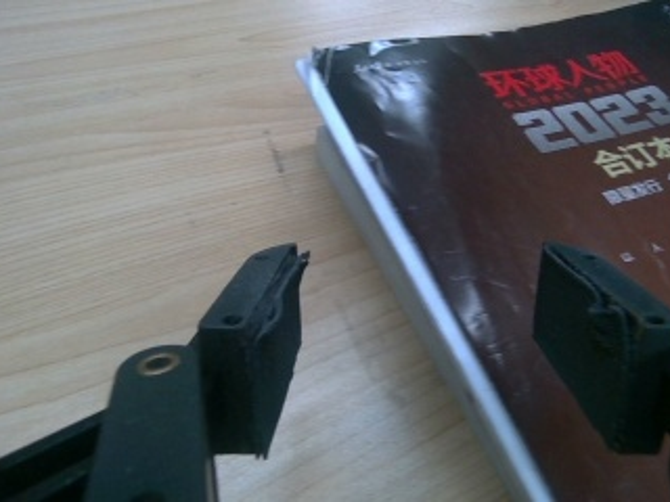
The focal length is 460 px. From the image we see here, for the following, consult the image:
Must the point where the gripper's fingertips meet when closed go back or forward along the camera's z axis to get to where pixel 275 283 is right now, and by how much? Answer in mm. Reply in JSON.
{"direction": "back", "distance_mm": 25}

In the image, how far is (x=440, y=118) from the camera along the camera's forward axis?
178mm

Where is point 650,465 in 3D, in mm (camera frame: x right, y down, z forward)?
(68, 47, 92)

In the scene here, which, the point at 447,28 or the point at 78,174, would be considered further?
the point at 447,28

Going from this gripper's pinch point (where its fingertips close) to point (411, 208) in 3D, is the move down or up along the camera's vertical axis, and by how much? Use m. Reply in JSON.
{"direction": "up", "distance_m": 0.022}

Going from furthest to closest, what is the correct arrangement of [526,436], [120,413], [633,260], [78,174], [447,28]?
1. [447,28]
2. [78,174]
3. [633,260]
4. [526,436]
5. [120,413]

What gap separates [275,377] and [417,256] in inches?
2.96

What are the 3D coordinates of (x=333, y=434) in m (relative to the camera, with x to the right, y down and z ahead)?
(0.000, 0.058, 0.144)

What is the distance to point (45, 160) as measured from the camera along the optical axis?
8.18 inches

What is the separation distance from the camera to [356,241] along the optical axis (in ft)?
0.612

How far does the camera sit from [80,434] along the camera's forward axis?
64 mm

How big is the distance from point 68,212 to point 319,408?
0.130m

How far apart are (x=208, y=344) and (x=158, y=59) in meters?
0.228

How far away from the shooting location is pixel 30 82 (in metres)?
0.237

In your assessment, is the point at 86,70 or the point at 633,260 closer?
the point at 633,260

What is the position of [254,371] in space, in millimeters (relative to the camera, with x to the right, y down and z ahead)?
(-13, 19, 73)

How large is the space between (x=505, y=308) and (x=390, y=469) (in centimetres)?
6.1

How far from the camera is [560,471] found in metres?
0.112

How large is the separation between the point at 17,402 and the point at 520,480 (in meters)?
0.151

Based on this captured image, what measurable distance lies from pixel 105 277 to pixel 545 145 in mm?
175

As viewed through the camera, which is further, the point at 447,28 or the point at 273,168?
the point at 447,28

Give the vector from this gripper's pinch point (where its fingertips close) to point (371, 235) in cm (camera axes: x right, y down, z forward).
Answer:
(-0.4, -1.4, 6.5)

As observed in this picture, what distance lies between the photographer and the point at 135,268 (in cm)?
17.7

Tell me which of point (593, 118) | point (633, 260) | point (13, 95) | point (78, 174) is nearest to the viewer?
point (633, 260)

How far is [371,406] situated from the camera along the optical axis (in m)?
0.149

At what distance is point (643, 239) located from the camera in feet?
0.483

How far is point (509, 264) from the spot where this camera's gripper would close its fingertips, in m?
0.049
